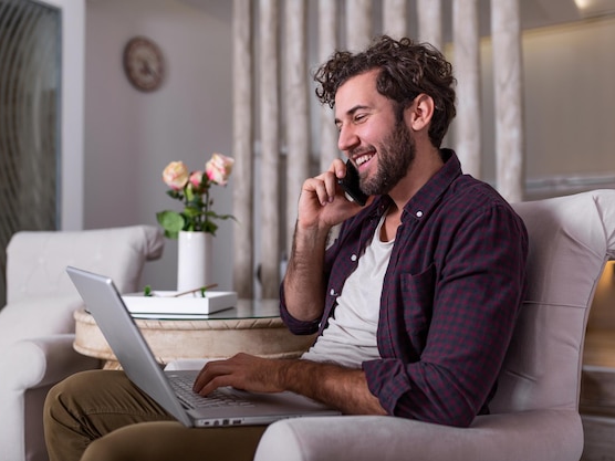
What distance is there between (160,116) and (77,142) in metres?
1.00

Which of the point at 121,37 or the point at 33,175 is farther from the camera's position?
the point at 121,37

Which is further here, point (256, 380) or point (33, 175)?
point (33, 175)

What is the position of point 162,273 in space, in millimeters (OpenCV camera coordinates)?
(-971, 288, 4746)

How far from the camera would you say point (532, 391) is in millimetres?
1307

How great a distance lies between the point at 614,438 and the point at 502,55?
1468 mm

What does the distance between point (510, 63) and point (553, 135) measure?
143 inches

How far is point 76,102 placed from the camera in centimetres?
383

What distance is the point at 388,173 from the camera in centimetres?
148

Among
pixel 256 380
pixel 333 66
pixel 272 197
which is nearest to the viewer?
pixel 256 380

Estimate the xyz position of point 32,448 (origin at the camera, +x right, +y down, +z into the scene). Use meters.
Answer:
(-0.81, 0.65, 2.10)

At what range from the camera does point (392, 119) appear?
148cm

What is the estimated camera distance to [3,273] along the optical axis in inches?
141

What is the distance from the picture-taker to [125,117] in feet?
14.8

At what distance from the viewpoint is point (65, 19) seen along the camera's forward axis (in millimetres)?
3783

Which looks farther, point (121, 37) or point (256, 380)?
point (121, 37)

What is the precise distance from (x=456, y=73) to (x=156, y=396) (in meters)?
2.00

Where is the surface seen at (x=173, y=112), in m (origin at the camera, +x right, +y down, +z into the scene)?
(-0.92, -0.81, 4.88)

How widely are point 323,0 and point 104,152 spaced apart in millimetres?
1884

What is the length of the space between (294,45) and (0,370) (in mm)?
1844

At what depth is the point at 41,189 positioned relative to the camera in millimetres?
3727

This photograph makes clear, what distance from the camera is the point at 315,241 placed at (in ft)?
5.58

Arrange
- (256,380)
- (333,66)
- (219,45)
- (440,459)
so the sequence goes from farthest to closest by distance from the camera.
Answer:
1. (219,45)
2. (333,66)
3. (256,380)
4. (440,459)
